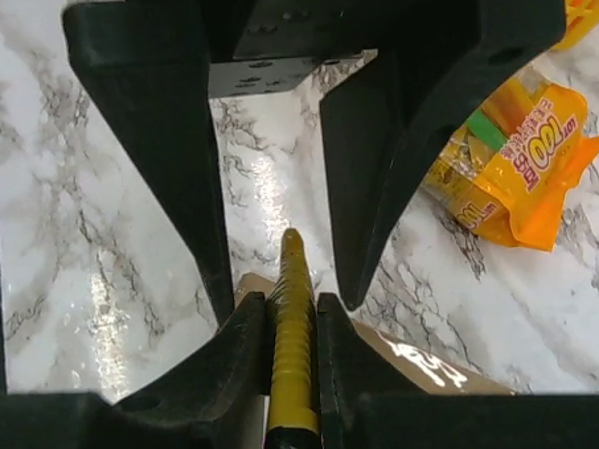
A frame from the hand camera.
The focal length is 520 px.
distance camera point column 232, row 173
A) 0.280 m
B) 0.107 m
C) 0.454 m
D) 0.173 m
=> C
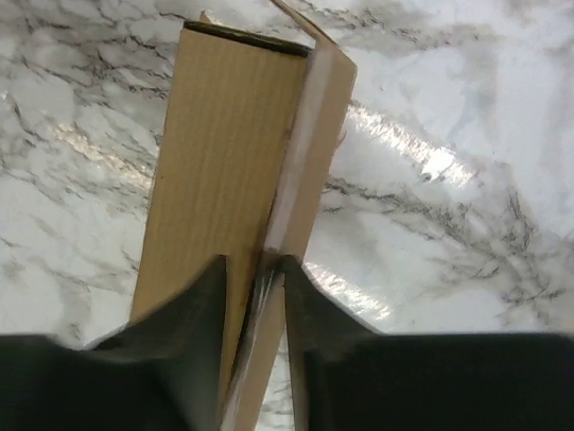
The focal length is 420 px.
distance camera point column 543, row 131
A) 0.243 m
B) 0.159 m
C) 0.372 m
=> A
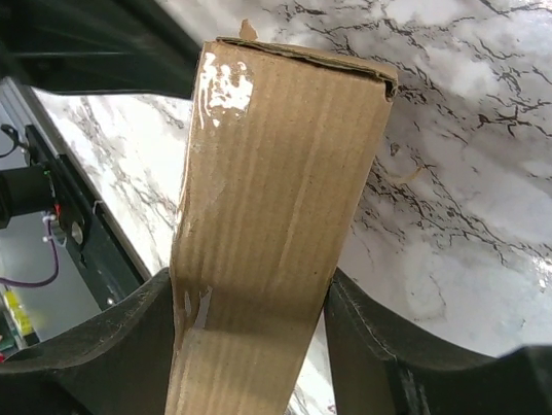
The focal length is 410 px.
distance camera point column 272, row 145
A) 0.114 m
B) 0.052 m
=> A
